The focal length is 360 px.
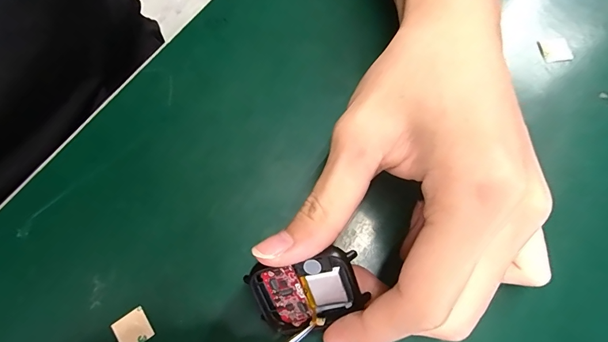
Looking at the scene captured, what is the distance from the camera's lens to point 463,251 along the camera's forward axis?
0.114 metres

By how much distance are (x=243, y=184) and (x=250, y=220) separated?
1.9 cm

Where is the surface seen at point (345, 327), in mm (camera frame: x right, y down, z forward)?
(16, 62, 141)

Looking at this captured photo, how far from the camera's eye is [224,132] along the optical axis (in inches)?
7.68

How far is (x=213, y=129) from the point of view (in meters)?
0.196

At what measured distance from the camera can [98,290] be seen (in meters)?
0.170

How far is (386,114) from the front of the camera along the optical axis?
14.1cm

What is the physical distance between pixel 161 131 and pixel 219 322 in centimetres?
10.6

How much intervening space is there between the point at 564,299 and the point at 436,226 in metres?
0.099

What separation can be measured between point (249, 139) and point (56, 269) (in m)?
0.115

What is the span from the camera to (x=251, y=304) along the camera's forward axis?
0.551 ft

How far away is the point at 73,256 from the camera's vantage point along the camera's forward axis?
0.176m

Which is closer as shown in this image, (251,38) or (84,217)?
(84,217)

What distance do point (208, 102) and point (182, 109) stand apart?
0.050ft

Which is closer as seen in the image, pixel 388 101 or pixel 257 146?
pixel 388 101

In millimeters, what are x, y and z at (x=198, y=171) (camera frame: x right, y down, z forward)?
(-56, 0, 189)

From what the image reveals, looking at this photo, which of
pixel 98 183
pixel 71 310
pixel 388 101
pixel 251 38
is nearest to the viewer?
pixel 388 101

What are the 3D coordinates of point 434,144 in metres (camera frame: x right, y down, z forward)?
(0.045, -0.009, 0.125)

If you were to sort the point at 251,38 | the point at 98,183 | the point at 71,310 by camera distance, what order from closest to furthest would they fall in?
the point at 71,310, the point at 98,183, the point at 251,38

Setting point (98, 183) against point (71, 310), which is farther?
point (98, 183)

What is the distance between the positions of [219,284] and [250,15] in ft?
0.531

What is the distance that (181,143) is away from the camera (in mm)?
195

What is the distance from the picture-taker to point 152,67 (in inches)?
8.40
